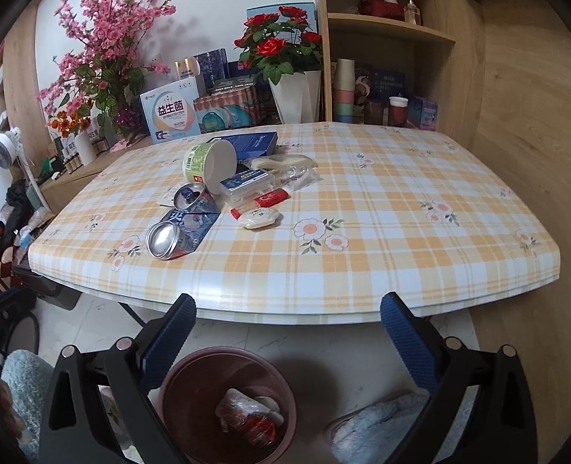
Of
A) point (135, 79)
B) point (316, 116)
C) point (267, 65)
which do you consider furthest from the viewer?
point (135, 79)

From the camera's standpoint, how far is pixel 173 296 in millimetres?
232

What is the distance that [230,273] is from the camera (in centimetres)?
23.9

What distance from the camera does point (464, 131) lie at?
550 mm

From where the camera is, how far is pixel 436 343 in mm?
62

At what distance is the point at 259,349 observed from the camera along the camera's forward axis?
639mm

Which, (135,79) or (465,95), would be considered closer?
(465,95)

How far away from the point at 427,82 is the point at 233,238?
913 mm

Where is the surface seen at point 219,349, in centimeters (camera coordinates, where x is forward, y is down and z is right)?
(39.2, 22.6, -12.9)

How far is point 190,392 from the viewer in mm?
387

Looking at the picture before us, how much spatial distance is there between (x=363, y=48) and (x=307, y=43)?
36.9 cm

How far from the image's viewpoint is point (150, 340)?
0.067 m

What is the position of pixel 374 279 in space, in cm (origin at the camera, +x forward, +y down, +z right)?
(21.8, 4.9, 9.0)

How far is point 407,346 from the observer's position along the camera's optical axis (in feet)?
0.242

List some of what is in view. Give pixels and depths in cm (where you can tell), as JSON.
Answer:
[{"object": "crushed blue can", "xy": [184, 227], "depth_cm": 28.8}, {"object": "fluffy blue slipper", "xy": [378, 426]}, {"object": "blue box", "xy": [251, 143], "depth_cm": 42.1}, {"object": "clear plastic box", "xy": [248, 184]}, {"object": "red sachet", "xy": [272, 198], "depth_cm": 32.4}, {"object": "brown bin", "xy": [184, 395], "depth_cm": 36.6}]

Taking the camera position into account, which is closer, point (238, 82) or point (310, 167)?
point (310, 167)

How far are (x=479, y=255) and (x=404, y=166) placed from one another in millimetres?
241

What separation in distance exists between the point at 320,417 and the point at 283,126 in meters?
0.830
